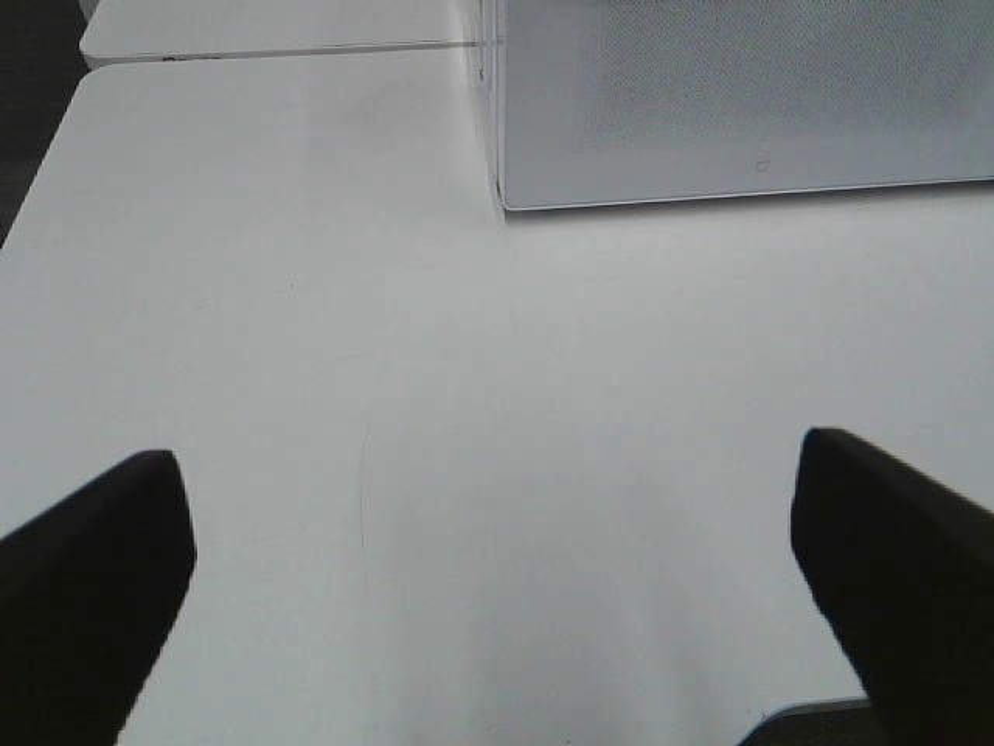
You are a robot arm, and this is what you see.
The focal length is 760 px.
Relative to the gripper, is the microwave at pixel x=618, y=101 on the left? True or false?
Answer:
False.
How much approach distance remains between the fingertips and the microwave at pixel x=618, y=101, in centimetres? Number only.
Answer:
30.7
